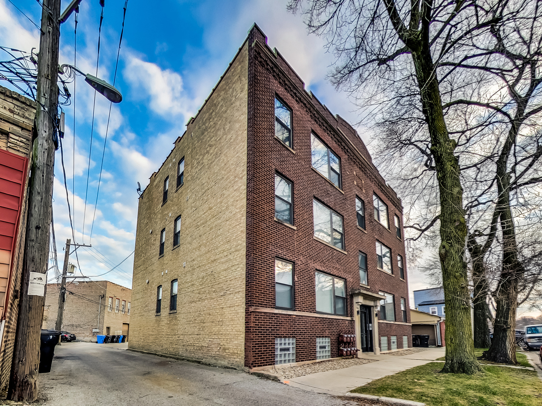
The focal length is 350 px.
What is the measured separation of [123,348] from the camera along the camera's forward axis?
24187 mm

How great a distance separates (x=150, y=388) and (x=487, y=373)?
29.8 ft

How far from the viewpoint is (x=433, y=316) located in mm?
27810

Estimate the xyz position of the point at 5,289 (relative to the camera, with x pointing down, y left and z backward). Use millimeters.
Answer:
(1410, 4317, -5603)

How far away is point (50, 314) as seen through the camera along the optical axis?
145ft

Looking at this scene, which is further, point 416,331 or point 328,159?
point 416,331

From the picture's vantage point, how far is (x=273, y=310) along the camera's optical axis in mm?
11021

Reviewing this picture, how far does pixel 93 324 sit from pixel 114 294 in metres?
4.19

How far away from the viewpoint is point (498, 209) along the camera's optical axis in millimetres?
12997

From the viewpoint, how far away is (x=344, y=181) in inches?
706

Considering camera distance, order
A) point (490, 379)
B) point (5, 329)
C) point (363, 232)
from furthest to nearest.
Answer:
point (363, 232)
point (490, 379)
point (5, 329)

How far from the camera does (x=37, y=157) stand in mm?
6680

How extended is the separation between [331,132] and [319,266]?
23.3ft

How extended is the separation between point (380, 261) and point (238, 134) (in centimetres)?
1288

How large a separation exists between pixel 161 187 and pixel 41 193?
587 inches

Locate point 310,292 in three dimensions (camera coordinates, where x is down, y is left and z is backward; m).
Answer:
(3.30, -1.45, -12.95)

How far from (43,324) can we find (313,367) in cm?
4721

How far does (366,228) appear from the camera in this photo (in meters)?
19.6

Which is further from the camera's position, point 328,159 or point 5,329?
point 328,159

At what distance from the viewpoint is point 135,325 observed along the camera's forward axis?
818 inches

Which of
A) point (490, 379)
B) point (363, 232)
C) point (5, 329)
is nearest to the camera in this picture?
point (5, 329)

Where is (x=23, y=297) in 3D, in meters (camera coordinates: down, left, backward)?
(1.72, 4.49, -6.27)

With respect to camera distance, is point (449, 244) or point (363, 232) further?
point (363, 232)
